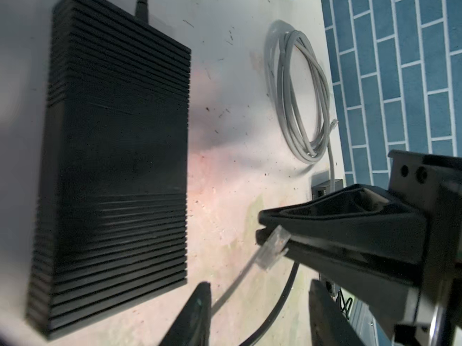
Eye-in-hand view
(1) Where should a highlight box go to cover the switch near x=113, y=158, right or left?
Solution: Left
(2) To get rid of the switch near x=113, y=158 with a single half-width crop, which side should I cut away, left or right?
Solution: Left
